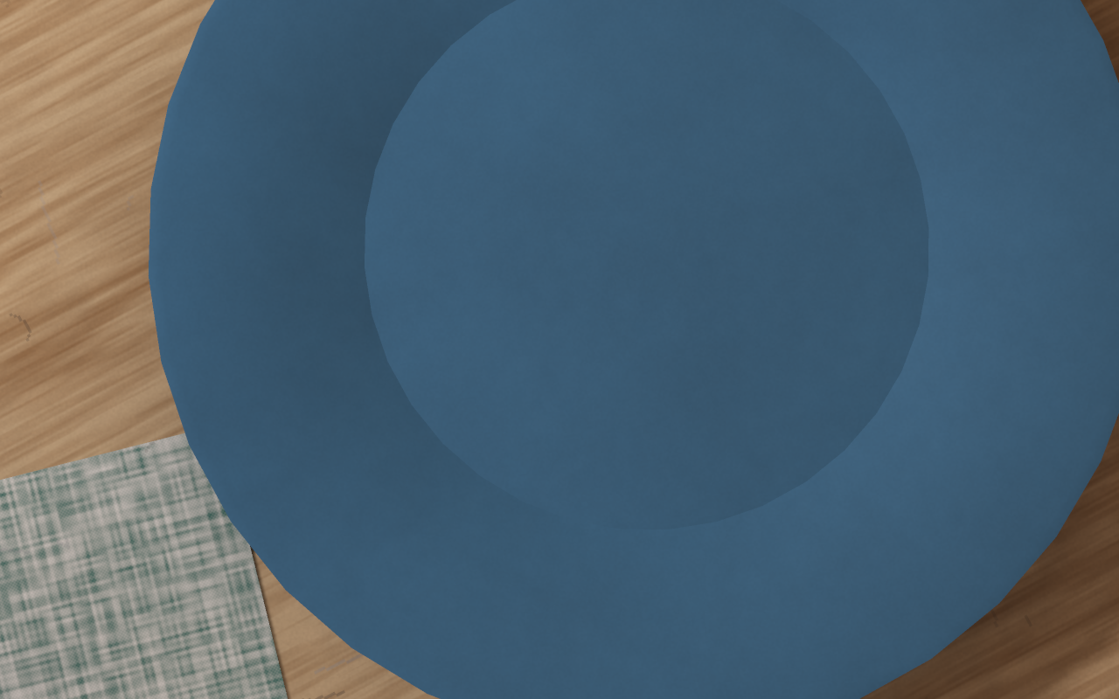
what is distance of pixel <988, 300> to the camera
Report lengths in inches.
28.8 inches
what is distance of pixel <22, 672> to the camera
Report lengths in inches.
28.9 inches
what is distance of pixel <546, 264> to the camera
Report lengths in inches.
29.0 inches
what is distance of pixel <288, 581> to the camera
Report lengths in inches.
28.3 inches
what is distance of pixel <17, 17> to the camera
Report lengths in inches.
29.3 inches
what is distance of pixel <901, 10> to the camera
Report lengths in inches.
28.9 inches
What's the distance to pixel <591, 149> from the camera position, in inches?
29.1 inches
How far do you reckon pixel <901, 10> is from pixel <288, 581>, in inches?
8.0 inches
